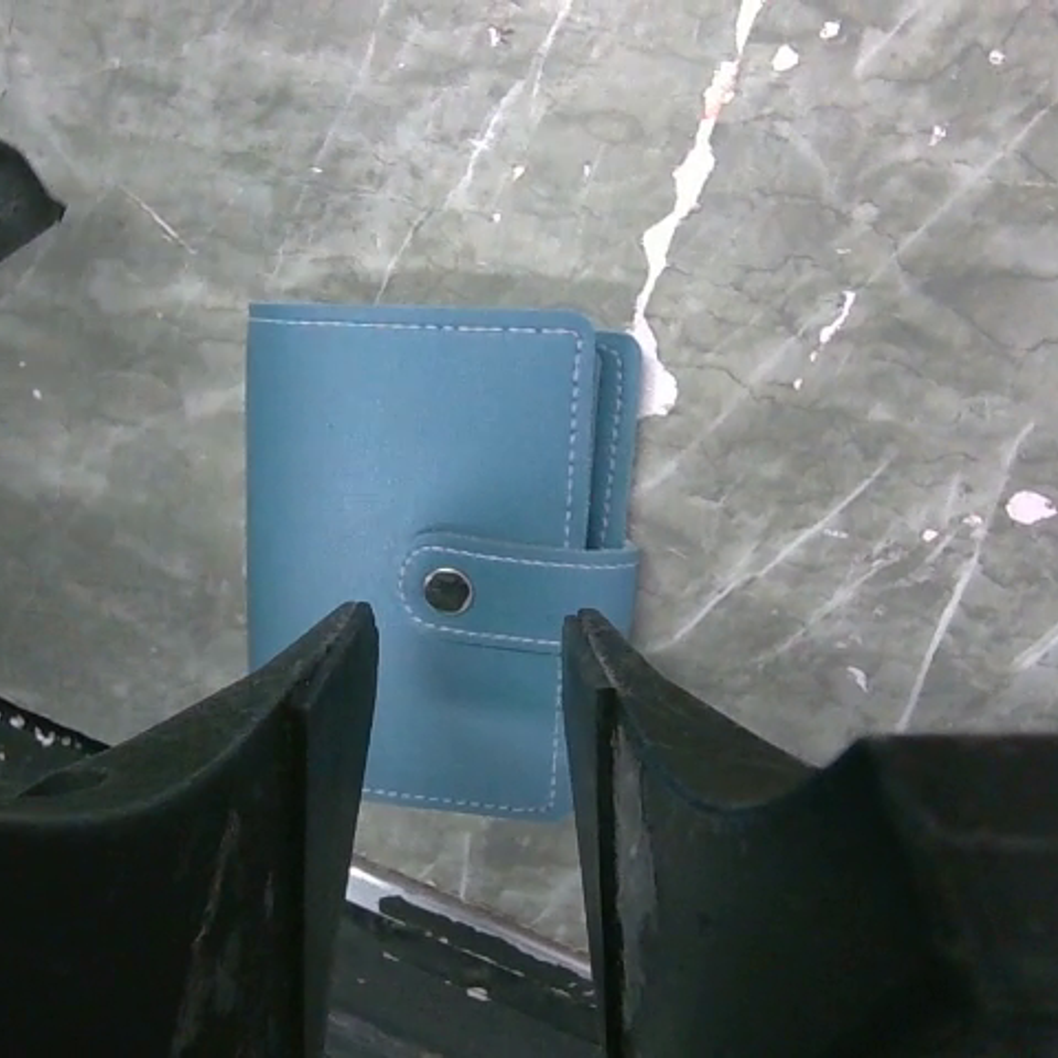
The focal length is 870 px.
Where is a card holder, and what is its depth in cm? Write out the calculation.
Location: (437, 461)
Edges: (439, 806), (444, 308)
Size in pixels = √((444 - 439)² + (806 - 308)²) = 498 px
True size ≈ 10.2 cm
Distance from the camera = focal length · true size / size in pixels = 870 · 10.2 / 498 = 17.8 cm
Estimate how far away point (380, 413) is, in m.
0.163
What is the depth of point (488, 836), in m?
0.205
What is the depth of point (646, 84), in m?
0.162
